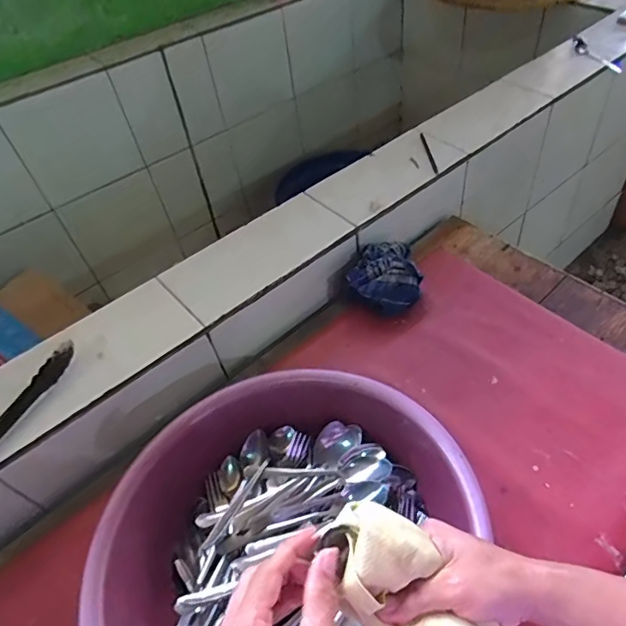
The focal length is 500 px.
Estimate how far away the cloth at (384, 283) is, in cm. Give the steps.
Edge pixels: (344, 277), (423, 277)
Physical size ≈ 13.3 cm
Size in pixels = 423 − 344 = 79 px
Depth = focal length × physical size ÷ size in pixels = 500 × 13.3 ÷ 79 = 84.2 cm
